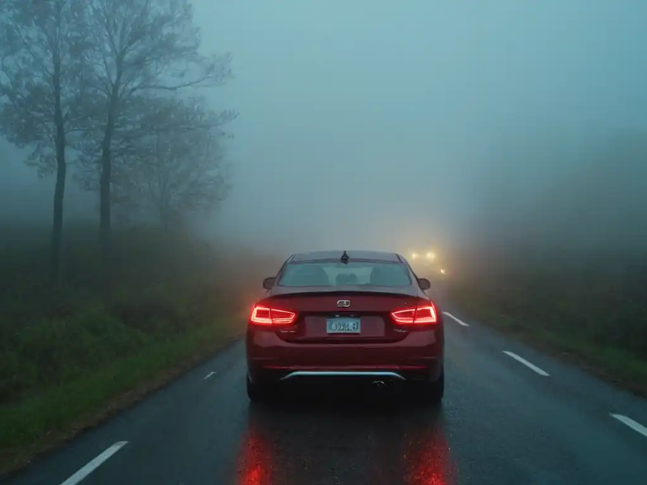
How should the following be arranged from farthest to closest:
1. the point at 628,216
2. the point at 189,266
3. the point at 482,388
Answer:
the point at 628,216
the point at 189,266
the point at 482,388

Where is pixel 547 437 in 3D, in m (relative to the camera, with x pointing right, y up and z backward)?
(1.98, -1.72, -6.74)

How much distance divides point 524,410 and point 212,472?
3.65m

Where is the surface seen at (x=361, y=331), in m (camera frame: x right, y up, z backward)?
(0.37, -0.89, -7.52)

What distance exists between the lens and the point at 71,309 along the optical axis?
17696 millimetres

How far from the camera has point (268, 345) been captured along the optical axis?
7582mm

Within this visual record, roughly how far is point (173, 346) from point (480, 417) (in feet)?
22.6

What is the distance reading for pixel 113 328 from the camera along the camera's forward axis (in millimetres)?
15223

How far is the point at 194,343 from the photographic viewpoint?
44.4 ft

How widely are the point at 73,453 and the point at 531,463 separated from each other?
3.68 meters

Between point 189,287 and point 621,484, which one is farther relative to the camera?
point 189,287

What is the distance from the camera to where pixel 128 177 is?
26394 millimetres

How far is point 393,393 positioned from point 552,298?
16248 mm

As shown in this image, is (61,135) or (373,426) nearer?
(373,426)

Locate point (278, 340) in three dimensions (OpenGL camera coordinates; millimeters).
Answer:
(-454, -986, -7585)

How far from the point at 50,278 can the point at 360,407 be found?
16666 millimetres

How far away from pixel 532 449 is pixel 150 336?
10809 millimetres

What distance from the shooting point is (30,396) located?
9887 millimetres

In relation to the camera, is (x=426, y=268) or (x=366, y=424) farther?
(x=426, y=268)

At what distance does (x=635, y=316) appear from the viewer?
53.5 ft

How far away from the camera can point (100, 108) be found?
21421 mm

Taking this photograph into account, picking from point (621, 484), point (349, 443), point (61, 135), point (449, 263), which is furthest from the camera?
point (449, 263)

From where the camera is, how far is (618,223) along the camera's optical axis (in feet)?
139
